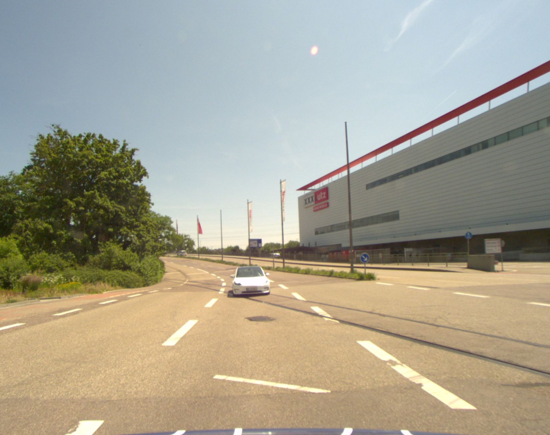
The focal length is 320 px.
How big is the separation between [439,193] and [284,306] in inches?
2910

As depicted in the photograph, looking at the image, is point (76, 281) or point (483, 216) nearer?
point (76, 281)

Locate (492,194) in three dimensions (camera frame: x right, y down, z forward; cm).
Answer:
(3912, -358, 6590)

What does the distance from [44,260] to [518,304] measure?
2580 cm

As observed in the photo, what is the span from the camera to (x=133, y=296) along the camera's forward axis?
16762 mm

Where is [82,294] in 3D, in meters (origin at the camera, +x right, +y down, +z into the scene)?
(-11.65, 4.55, 17.87)

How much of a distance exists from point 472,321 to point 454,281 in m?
12.1

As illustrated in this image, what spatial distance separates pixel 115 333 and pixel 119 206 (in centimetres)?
2130

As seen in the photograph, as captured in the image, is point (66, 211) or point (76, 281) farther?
point (66, 211)

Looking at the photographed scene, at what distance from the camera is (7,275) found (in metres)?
18.9

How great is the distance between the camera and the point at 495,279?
19.9m

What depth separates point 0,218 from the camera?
39.1 meters

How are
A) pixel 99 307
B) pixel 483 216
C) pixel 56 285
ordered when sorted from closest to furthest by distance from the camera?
pixel 99 307
pixel 56 285
pixel 483 216

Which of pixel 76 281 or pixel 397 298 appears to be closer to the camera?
pixel 397 298

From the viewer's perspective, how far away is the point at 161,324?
28.6 ft

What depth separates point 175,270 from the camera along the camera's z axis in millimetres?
51706

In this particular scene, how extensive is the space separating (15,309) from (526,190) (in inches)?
2825

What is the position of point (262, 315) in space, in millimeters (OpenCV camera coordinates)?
(-461, 3092, 9947)

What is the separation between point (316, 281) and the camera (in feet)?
73.9

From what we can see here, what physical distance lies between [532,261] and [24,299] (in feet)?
177

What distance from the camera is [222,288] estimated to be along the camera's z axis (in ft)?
69.8

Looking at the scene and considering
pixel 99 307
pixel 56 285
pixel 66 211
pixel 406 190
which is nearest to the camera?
pixel 99 307

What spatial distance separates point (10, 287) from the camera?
61.5 ft
